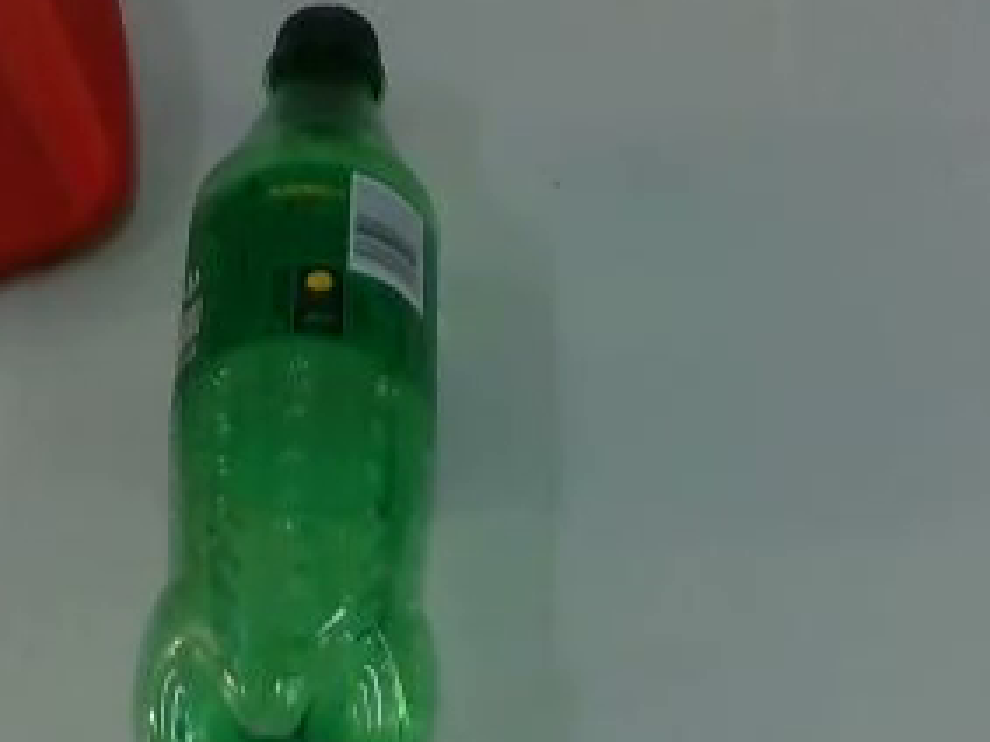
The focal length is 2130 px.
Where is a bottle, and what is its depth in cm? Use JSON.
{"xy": [288, 642], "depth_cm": 42.7}
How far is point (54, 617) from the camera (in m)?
0.496
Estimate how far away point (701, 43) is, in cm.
62.9
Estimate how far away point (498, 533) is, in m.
0.511
